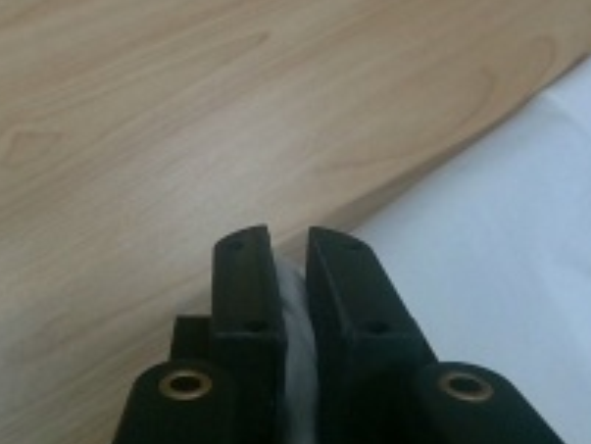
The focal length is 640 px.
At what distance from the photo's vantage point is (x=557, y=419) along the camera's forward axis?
20.3 centimetres

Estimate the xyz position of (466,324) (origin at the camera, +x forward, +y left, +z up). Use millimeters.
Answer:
(200, -51, -31)

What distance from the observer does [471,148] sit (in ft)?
0.80

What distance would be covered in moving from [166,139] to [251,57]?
0.168 ft

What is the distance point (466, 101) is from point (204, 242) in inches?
4.97

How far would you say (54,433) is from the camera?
161mm

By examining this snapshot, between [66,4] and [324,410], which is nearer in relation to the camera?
[324,410]

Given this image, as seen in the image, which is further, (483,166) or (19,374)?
(483,166)

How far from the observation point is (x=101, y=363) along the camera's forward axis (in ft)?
0.57

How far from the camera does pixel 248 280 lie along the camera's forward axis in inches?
3.38

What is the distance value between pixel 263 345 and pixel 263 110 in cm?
16.6

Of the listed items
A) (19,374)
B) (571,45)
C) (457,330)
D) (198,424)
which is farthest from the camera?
(571,45)

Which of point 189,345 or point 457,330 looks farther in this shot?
point 457,330

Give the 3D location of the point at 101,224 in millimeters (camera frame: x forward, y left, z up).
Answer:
(192, 60, -1)

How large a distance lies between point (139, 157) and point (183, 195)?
0.02 metres

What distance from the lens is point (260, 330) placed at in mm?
75

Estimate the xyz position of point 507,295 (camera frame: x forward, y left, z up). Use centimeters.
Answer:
(21.0, -6.6, -2.3)

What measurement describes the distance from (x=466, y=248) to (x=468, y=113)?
7.3cm

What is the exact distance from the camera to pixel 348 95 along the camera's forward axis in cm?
24.5

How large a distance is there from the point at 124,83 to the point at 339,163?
0.08 metres

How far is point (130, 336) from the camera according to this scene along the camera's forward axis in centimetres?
17.9

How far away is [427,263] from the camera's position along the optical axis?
202mm

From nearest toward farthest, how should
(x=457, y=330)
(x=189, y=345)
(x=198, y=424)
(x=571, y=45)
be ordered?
(x=198, y=424)
(x=189, y=345)
(x=457, y=330)
(x=571, y=45)
